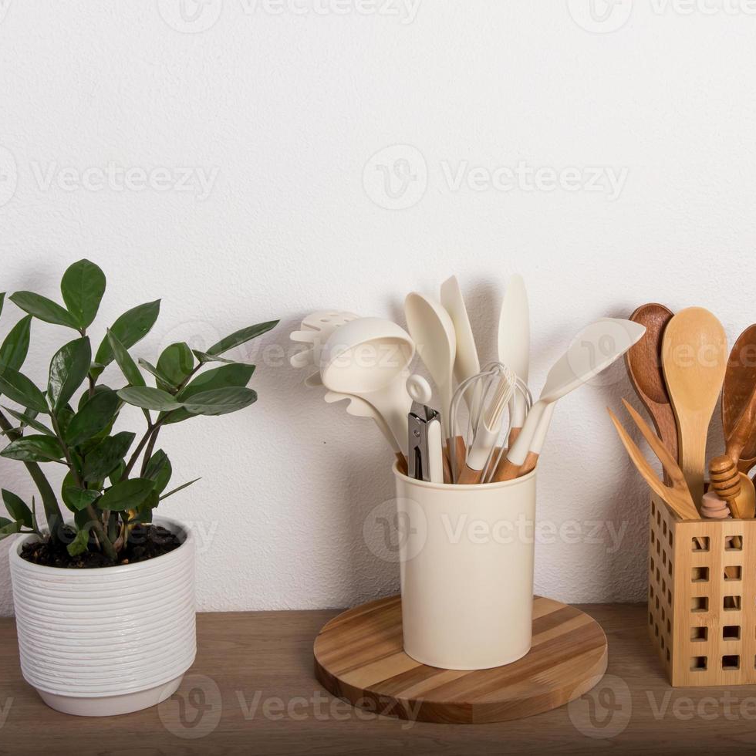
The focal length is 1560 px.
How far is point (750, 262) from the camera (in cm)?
143.8
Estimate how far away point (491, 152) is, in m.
1.40
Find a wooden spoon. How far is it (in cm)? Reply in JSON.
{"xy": [693, 384], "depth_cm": 140.2}
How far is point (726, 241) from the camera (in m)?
1.43
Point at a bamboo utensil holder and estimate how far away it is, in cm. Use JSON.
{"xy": [735, 599], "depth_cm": 133.9}
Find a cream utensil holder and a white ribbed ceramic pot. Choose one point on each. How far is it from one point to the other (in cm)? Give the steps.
Cream utensil holder: at (467, 570), depth: about 130.7 cm
White ribbed ceramic pot: at (107, 628), depth: about 126.6 cm
Offset across the image: about 29.5 cm
Depth offset = 130.7 - 126.6 = 4.1 cm
Total distance = sqrt(offset across the image^2 + depth offset^2) = sqrt(29.5^2 + 4.1^2) = 29.8 cm
